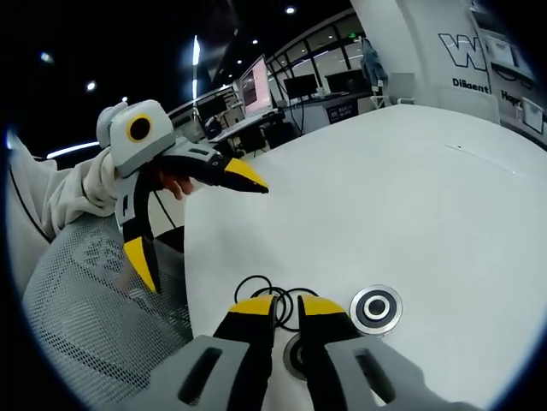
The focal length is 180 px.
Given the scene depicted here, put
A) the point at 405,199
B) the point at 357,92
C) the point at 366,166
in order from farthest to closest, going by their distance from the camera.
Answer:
the point at 357,92 > the point at 366,166 > the point at 405,199

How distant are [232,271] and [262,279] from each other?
0.152 ft

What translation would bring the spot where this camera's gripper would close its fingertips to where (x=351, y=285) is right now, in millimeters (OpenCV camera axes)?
(59, 6, 20)

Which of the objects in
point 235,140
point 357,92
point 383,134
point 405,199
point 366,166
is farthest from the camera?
point 235,140

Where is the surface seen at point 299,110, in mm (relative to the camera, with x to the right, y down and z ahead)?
(243, -1351, 2176)

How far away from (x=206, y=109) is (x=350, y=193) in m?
3.89

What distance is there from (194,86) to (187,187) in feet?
17.29

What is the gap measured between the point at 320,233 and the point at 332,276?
0.06 meters

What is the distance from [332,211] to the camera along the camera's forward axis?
0.771 feet

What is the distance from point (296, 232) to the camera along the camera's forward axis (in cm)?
22.8

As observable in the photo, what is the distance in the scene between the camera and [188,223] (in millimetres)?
360

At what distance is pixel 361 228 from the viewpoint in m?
0.20

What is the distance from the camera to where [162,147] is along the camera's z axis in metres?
0.16

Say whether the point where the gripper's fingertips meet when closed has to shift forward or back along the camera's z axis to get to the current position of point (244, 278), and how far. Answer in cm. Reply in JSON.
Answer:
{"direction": "forward", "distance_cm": 6.8}

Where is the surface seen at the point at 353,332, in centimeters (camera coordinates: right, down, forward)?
(3.1, 5.3, 6.1)

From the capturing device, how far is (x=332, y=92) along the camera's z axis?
8.898 feet

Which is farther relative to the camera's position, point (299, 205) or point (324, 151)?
point (324, 151)

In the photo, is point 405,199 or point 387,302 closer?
point 387,302

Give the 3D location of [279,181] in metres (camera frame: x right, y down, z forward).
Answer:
(-0.005, -0.057, 0.361)

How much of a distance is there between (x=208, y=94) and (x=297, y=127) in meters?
3.64

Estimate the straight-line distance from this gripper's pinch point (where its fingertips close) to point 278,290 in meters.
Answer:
0.04

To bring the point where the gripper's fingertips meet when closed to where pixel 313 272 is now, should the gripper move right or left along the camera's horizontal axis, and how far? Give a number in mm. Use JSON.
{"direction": "right", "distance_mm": 28}

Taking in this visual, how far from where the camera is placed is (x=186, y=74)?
120.87 inches

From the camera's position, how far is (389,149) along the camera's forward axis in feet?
1.07

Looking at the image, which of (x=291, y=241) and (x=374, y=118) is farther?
(x=374, y=118)

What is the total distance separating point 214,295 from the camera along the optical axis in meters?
0.18

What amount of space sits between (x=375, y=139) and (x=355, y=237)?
1.073 feet
